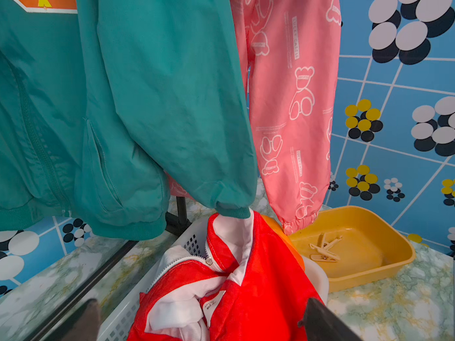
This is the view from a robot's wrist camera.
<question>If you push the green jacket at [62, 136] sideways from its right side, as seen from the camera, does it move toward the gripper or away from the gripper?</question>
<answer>away from the gripper</answer>
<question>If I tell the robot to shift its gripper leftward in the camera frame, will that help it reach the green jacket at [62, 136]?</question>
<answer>yes</answer>
